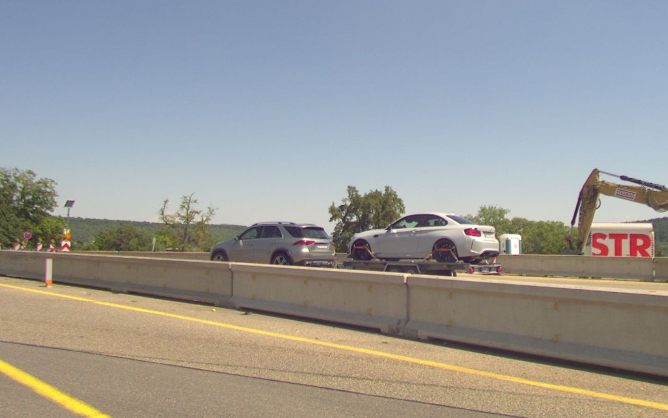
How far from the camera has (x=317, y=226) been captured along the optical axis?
1694 centimetres

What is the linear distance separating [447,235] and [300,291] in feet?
20.5

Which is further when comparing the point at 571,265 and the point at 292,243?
the point at 571,265

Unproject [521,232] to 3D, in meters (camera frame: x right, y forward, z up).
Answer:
(4.81, 13.65, -0.57)

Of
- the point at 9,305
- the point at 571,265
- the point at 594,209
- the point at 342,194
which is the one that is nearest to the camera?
the point at 9,305

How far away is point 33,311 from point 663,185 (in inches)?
905

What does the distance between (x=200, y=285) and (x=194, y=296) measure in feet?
0.75

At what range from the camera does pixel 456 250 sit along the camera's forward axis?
1354 cm

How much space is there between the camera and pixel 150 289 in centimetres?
1157

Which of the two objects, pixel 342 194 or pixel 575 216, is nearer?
pixel 575 216

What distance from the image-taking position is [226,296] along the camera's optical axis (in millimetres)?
9866

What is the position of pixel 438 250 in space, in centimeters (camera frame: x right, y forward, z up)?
(270, 1388, -104)

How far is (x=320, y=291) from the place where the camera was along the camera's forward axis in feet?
26.9

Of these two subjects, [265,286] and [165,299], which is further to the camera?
[165,299]

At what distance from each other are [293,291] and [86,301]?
16.1ft

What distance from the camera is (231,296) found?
9751mm

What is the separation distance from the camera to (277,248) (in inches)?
686

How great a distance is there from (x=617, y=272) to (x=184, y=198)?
6511 centimetres

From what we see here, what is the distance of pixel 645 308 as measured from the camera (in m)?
5.00

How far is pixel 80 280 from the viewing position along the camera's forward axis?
45.6 ft

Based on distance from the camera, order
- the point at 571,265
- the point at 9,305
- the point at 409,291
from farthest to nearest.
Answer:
the point at 571,265 → the point at 9,305 → the point at 409,291

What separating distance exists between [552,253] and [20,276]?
1764 cm

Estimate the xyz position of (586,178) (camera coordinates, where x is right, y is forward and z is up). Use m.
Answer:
(11.65, 24.47, 1.36)
